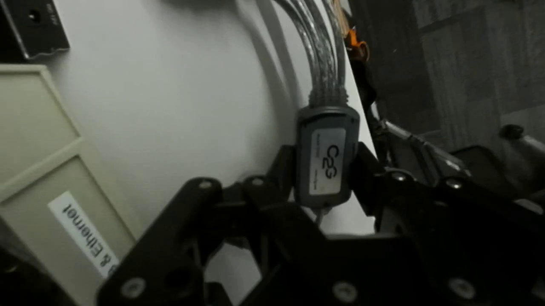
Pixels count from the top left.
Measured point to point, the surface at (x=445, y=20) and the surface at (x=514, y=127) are 0.70 m apart.
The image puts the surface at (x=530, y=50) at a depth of 1.47 m.
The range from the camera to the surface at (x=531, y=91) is 1.56 m.
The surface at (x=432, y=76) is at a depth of 1.59 m.
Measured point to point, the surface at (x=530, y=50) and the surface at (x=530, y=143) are 0.46 m apart.
